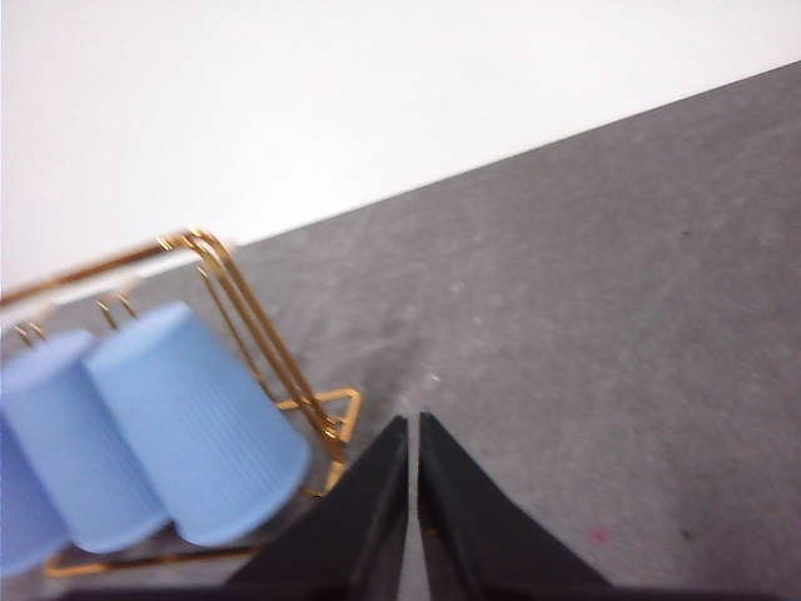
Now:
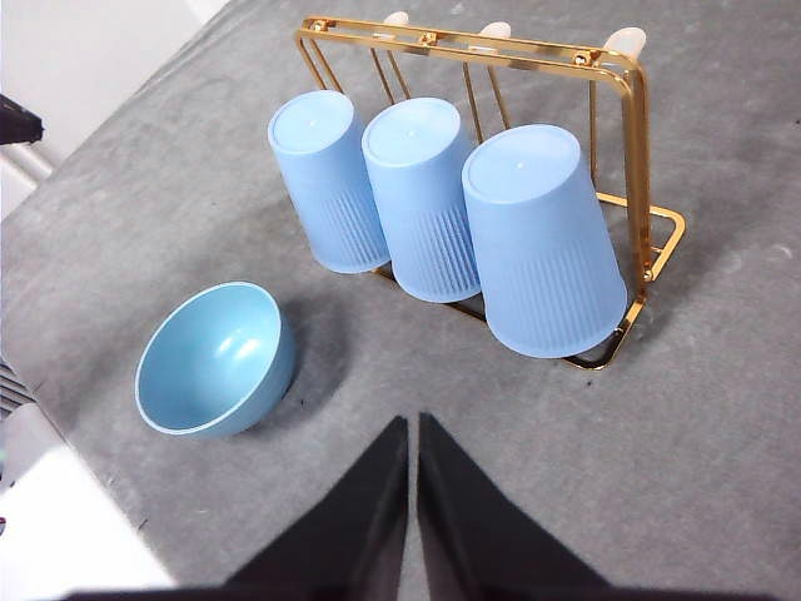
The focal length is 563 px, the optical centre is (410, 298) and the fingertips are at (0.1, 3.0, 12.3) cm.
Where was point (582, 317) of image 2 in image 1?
[265, 465]
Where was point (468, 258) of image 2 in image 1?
[139, 477]
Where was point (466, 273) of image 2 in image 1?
[147, 495]
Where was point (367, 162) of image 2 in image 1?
[2, 397]
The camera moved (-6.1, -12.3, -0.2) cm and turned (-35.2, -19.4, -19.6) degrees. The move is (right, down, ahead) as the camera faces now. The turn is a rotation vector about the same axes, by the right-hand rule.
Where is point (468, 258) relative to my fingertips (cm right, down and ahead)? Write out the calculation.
Match in image 1: (139, 477)
Lens distortion: small
With the camera's turn undone = (139, 477) rotated by (35.2, 19.4, 19.6) degrees = (362, 58)
Shift in y = 58 - 258 = -200 px
Pixels from centre = 58 - 298 = -240 px
Depth = (focal length * move down - pixels from centre * move ahead) / shift = (563 * (-12.3) - (-240) * (-0.2)) / (-200) = (-6924.9 - 48) / (-200) = -6972.9 / (-200) = 34.9 cm
Right of the camera = (x - centre x) * depth / focal length = (468 - 410) * 34.9 / 563 = 3.6 cm
Down from the camera = (y - centre y) * depth / focal length = (258 - 298) * 34.9 / 563 = -2.5 cm
From the fingertips = (right, down, depth) - fingertips = (3.6, -2.5, 34.9) - (0.1, 3.0, 12.3) = (3.5, -5.5, 22.6) cm
Is that point where the fingertips would close? no
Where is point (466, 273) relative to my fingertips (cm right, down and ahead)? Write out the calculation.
Match in image 1: (147, 495)
Lens distortion: small
With the camera's turn undone = (147, 495) rotated by (35.2, 19.4, 19.6) degrees = (366, 77)
Shift in y = 77 - 273 = -196 px
Pixels from centre = 77 - 298 = -221 px
Depth = (focal length * move down - pixels from centre * move ahead) / shift = (563 * (-12.3) - (-221) * (-0.2)) / (-196) = (-6924.9 - 44.2) / (-196) = -6969.1 / (-196) = 35.6 cm
Right of the camera = (x - centre x) * depth / focal length = (466 - 410) * 35.6 / 563 = 3.5 cm
Down from the camera = (y - centre y) * depth / focal length = (273 - 298) * 35.6 / 563 = -1.6 cm
From the fingertips = (right, down, depth) - fingertips = (3.5, -1.6, 35.6) - (0.1, 3.0, 12.3) = (3.4, -4.6, 23.3) cm
Is that point where the fingertips would close? no
